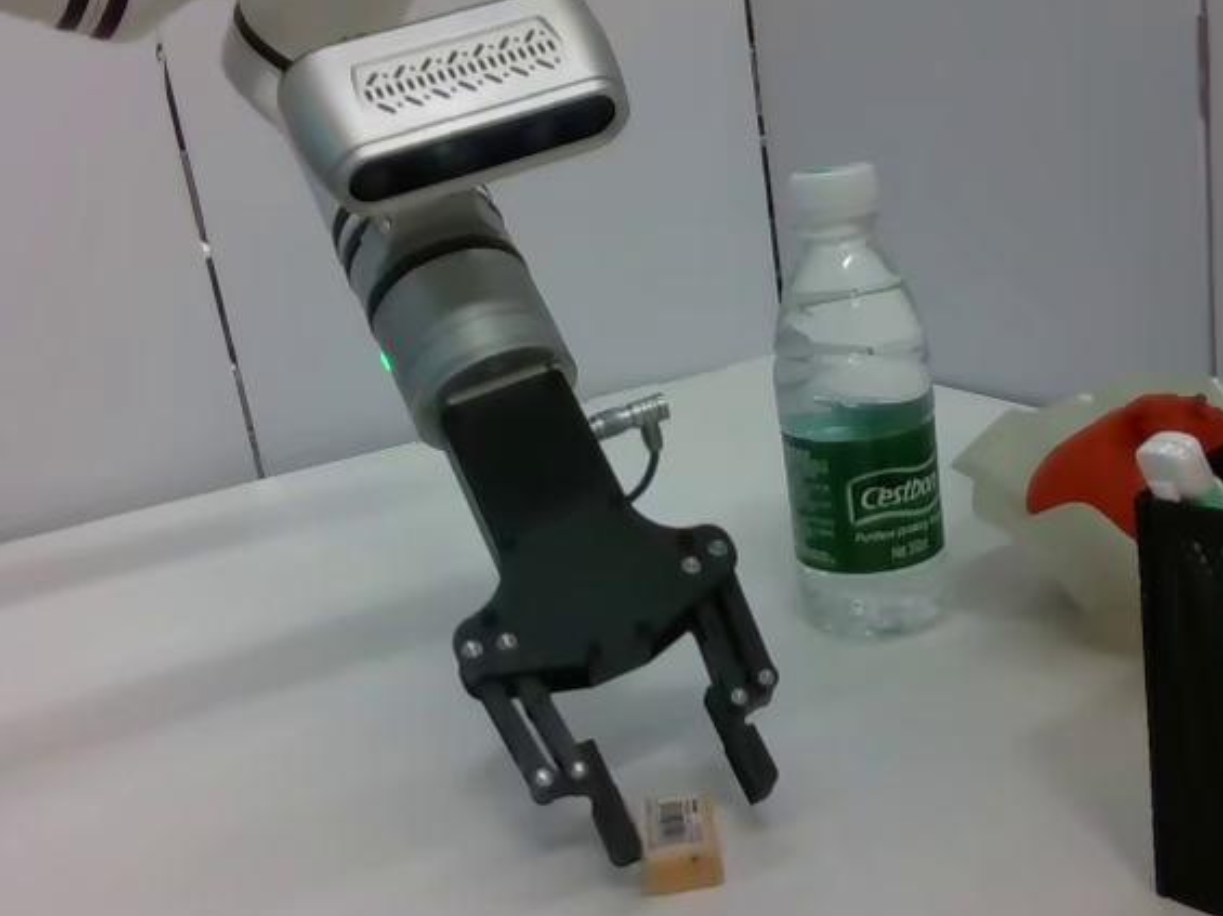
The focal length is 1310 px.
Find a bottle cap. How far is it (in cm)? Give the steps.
Location: (838, 193)
Edge pixels: (793, 202), (878, 187)
Span in pixels = √((878 - 793)² + (202 - 187)²) = 86 px
Physical span ≈ 3.1 cm
Depth = focal length · physical span / span in pixels = 1310 · 3.1 / 86 = 47.2 cm
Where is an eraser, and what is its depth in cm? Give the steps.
Location: (685, 862)
Edge pixels: (645, 848), (716, 843)
Span in pixels = √((716 - 645)² + (848 - 843)²) = 71 px
Physical span ≈ 2.0 cm
Depth = focal length · physical span / span in pixels = 1310 · 2.0 / 71 = 36.9 cm
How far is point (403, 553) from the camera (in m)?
0.694
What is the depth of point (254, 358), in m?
0.886
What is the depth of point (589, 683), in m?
0.372
